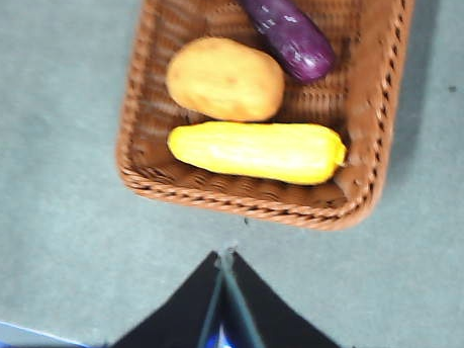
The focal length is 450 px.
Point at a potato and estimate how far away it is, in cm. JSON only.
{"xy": [219, 78], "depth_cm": 31.5}
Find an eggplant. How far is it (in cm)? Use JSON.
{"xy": [300, 48], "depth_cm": 32.1}
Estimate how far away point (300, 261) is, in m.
0.36
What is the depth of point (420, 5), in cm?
35.3
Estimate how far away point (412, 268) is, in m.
0.34
